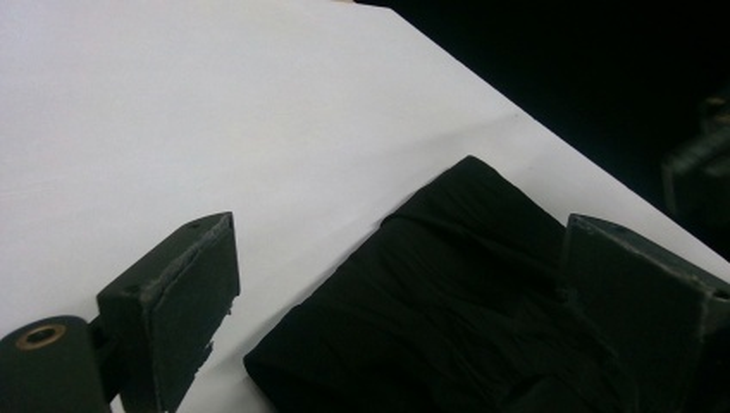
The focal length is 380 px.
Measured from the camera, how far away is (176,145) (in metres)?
0.18

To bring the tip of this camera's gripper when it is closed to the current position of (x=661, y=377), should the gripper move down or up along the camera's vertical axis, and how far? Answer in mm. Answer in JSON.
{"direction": "down", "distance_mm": 21}

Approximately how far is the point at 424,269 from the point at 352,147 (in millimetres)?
96

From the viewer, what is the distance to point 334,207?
196 millimetres

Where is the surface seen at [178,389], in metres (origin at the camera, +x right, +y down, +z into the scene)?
(-0.033, 0.032, 0.065)

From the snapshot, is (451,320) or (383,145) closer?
(451,320)

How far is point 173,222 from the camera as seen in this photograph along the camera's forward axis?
153 millimetres

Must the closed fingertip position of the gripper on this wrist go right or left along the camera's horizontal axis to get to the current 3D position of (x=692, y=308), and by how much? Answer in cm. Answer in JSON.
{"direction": "right", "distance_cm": 4.1}

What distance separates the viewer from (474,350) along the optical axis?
16.6cm

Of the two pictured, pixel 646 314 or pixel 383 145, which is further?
pixel 383 145

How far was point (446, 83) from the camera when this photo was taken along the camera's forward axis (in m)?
0.39

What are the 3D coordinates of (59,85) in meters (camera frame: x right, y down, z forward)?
(-0.148, -0.059, 0.179)

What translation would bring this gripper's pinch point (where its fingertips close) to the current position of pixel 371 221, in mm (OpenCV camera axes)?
(-6, 0, 86)

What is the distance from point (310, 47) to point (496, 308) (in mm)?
259

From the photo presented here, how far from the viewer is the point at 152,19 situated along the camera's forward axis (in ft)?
0.83

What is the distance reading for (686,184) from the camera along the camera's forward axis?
0.15m

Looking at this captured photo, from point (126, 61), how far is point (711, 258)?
496mm

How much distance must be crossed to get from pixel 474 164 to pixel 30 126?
0.825ft

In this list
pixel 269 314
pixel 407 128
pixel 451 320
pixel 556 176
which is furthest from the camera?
pixel 556 176

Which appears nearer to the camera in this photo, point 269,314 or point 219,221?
point 219,221

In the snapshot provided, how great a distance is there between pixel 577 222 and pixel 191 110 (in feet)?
0.64

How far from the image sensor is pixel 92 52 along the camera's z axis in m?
0.21

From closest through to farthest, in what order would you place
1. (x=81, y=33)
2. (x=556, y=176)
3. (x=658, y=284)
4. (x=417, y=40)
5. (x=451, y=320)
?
(x=658, y=284) < (x=451, y=320) < (x=81, y=33) < (x=556, y=176) < (x=417, y=40)

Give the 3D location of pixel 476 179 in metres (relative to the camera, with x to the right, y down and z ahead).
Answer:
(0.078, -0.019, 0.261)

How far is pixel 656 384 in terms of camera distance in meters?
0.06

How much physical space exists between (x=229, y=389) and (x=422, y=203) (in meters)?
0.14

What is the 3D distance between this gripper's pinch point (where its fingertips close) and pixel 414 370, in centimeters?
6.6
